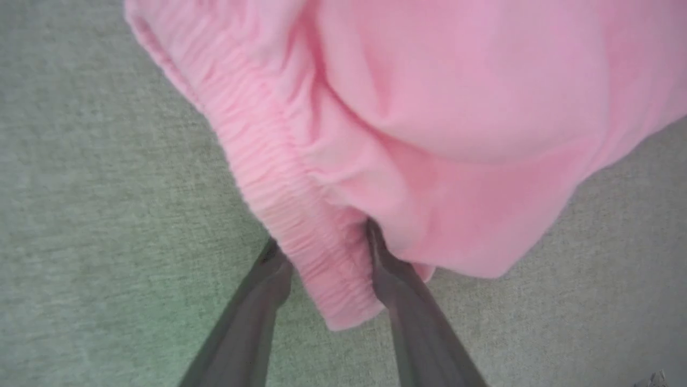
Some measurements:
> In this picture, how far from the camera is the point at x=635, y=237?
The point at x=635, y=237 lies at roughly 147 millimeters from the camera.
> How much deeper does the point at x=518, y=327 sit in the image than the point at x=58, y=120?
From the camera, the point at x=518, y=327 is more distant than the point at x=58, y=120 by 55 millimeters.
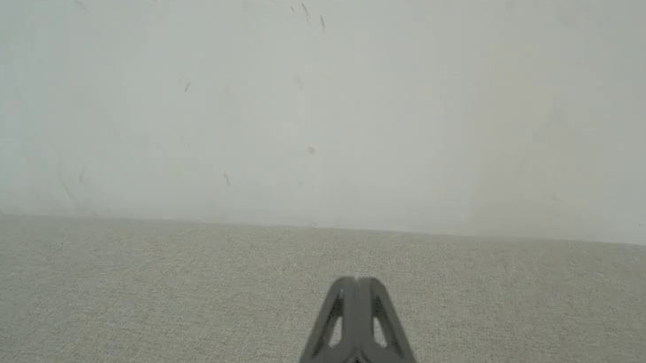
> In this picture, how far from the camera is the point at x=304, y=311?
The point at x=304, y=311 lies at roughly 327 millimeters from the camera.
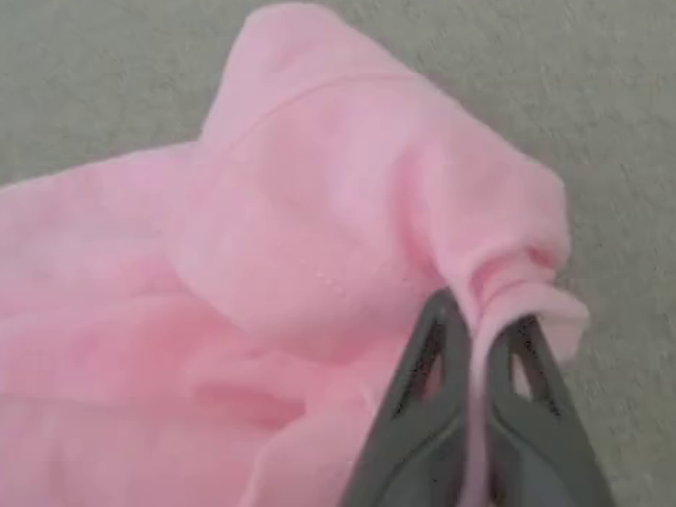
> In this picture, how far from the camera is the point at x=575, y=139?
The point at x=575, y=139 lies at roughly 209 millimeters from the camera.
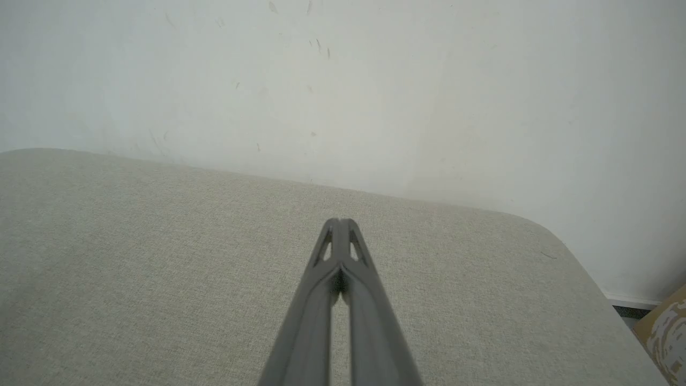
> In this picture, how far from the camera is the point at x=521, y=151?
The point at x=521, y=151 lies at roughly 500 millimeters from the camera.
